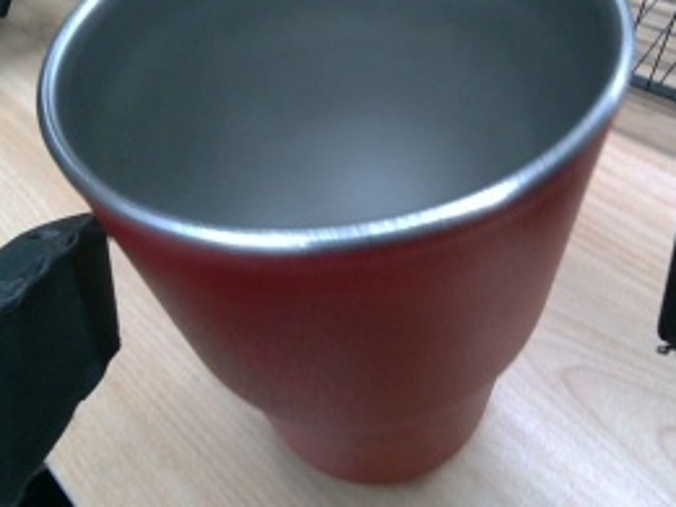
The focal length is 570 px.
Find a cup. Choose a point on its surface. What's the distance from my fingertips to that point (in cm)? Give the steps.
Where the fingertips would meet: at (384, 227), depth ≈ 11.2 cm
Cup: at (334, 81), depth ≈ 14.4 cm
Ahead = object depth - fingertip depth = 14.4 - 11.2 = 3.2 cm
Right of the fingertips ≈ -1.0 cm
Down from the fingertips ≈ -3.5 cm
Distance = sqrt(ahead^2 + right^2 + down^2) = sqrt(3.2^2 + (-1.0)^2 + (-3.5)^2) = 4.8 cm
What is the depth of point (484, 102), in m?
0.13
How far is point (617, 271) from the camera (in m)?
0.20
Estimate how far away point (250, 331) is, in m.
0.08
